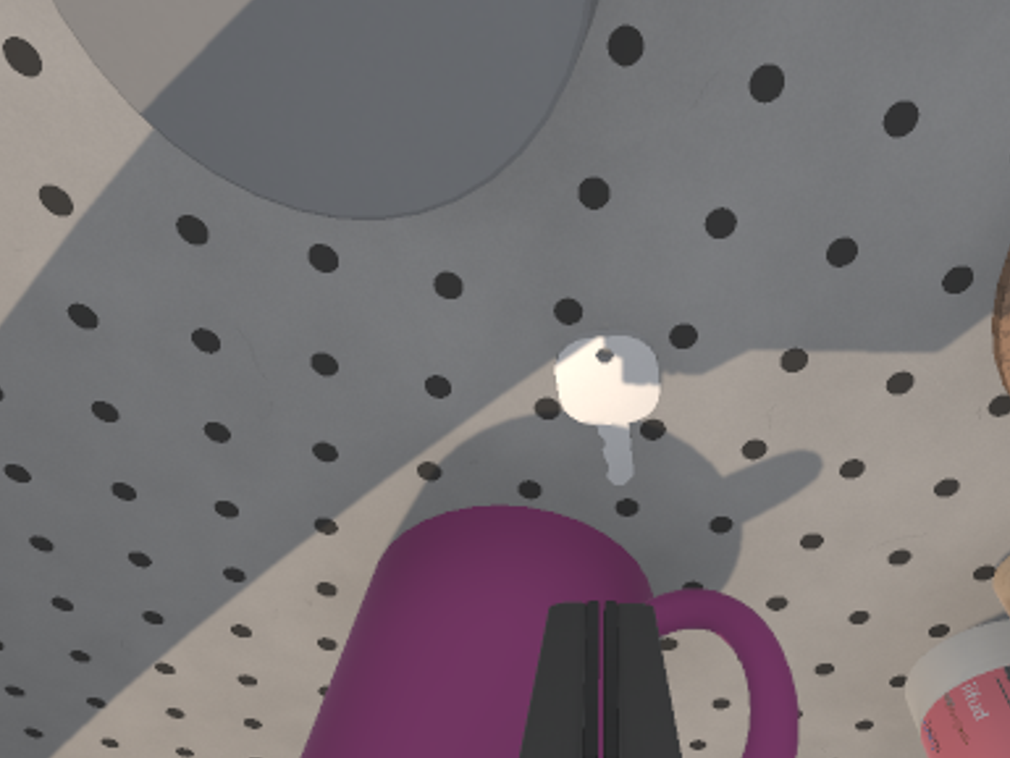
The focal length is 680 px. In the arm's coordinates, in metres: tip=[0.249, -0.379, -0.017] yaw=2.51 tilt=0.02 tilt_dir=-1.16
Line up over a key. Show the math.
Key: pixel (609, 389)
Spot straight below the gripper: (606, 435)
Error right in the picture ≈ 0.000 m
Error up in the picture ≈ 0.014 m
Picture right, in the arm's axes = (cos(yaw), sin(yaw)) = (cos(2.51), sin(2.51)) = (-0.807, 0.590)
Picture up, in the arm's axes = (-sin(yaw), cos(yaw)) = (-0.590, -0.807)
Move = error right × picture right + error up × picture up = 0.000 × (-0.807, 0.590) + 0.014 × (-0.590, -0.807) = (-0.008, -0.011) m
New position = tip + move = (0.249, -0.379) + (-0.008, -0.011) = (0.241, -0.390) m
Distance to move = √((-0.008)² + (-0.011)²) = 0.014 m
Lined up before moving (within 0.02 m)? 0.014 < 0.02, so yes
